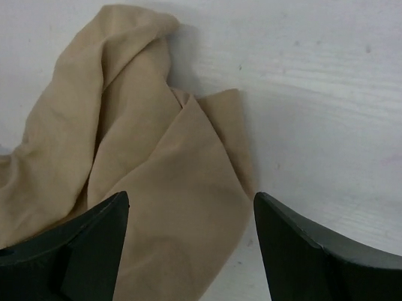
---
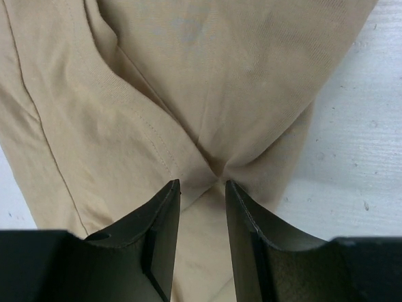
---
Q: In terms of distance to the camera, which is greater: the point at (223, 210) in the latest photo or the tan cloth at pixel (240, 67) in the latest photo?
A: the point at (223, 210) in the latest photo
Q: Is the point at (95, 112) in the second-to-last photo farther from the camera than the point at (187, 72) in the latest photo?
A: yep
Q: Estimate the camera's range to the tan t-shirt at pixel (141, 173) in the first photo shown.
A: about 21.0 centimetres
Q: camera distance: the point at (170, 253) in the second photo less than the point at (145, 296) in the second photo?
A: nope
